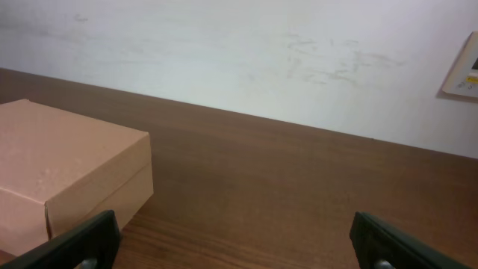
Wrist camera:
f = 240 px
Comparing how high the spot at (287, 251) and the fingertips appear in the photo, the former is lower.
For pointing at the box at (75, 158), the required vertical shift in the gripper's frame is down.
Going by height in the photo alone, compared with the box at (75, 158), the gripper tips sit lower.
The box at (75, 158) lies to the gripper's left.
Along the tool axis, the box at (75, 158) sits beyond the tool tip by 0.128 m.
